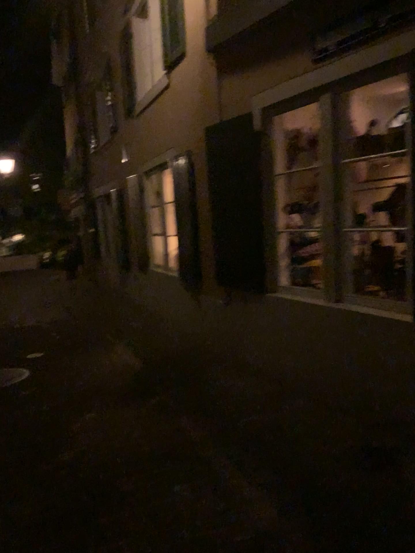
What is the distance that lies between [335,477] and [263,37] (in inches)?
125

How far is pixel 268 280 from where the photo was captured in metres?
4.02

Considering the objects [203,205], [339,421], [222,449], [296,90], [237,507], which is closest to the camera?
[237,507]

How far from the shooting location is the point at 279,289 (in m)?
3.96

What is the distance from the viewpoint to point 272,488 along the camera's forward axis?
252cm

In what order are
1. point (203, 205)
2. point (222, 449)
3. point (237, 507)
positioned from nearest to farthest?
point (237, 507)
point (222, 449)
point (203, 205)

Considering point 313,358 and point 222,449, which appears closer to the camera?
point 222,449

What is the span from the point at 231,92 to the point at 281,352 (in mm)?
2291

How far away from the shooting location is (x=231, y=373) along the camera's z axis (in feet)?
14.1

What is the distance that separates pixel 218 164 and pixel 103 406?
237 cm

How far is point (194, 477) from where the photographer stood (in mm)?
2699

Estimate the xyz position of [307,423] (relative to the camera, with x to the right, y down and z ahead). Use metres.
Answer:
(0.70, 1.06, 3.20)

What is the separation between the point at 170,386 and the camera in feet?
13.7

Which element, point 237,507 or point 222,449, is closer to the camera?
point 237,507

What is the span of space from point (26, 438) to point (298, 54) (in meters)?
3.45

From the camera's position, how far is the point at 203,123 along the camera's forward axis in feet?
15.0

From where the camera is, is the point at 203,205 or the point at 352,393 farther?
the point at 203,205

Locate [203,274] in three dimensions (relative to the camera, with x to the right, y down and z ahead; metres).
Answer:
(-0.04, 0.04, 4.91)

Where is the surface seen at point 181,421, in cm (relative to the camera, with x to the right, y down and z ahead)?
(-19, 113, 345)

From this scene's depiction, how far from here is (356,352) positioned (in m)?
3.14

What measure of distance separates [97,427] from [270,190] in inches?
92.2

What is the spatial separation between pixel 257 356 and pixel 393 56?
2.55 meters

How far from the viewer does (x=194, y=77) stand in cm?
472
